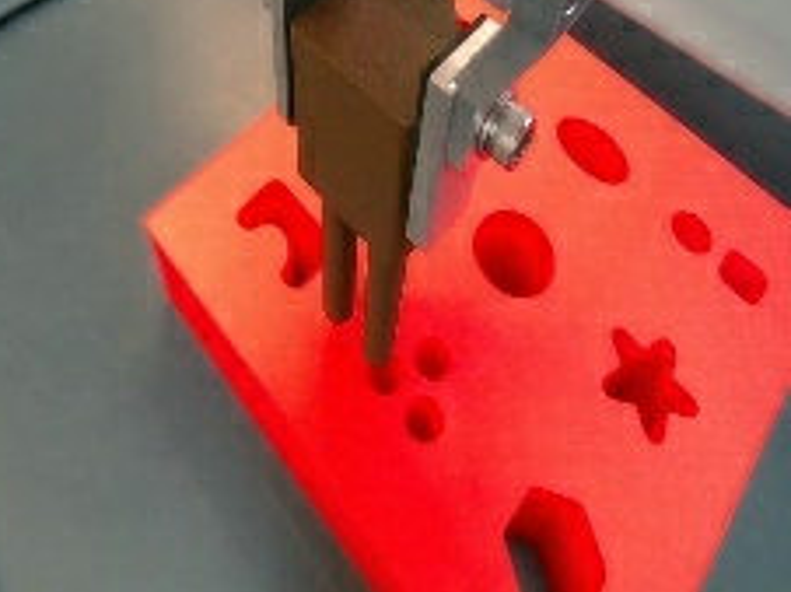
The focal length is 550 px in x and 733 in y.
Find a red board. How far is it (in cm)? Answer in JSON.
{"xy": [589, 373], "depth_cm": 22.1}
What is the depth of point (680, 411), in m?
0.223
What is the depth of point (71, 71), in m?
0.348
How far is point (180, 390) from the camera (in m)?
0.263
